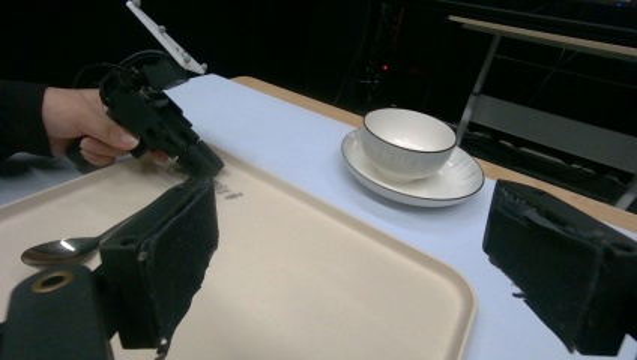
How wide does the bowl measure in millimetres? about 108 millimetres
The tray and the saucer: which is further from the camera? the saucer
